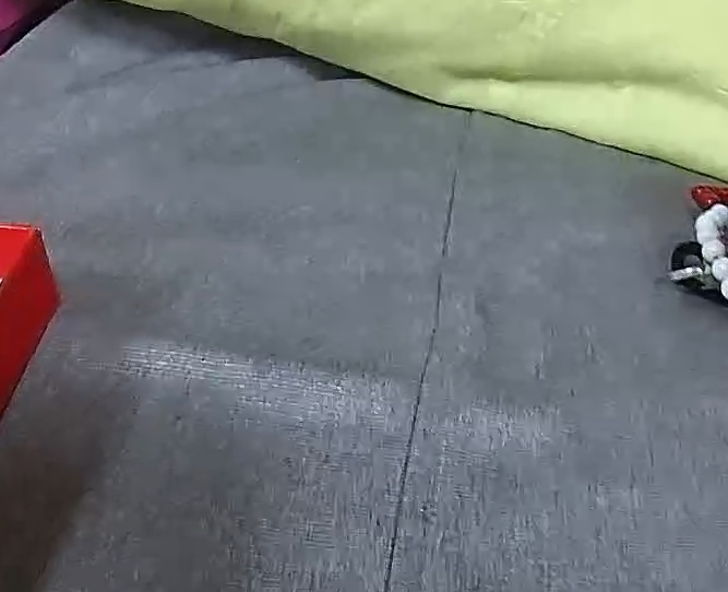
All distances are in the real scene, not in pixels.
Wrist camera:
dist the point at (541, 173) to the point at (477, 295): 10.6 centimeters
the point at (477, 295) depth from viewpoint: 23.2 centimeters
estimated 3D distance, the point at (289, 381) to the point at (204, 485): 4.2 centimeters
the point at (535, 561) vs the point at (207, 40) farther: the point at (207, 40)
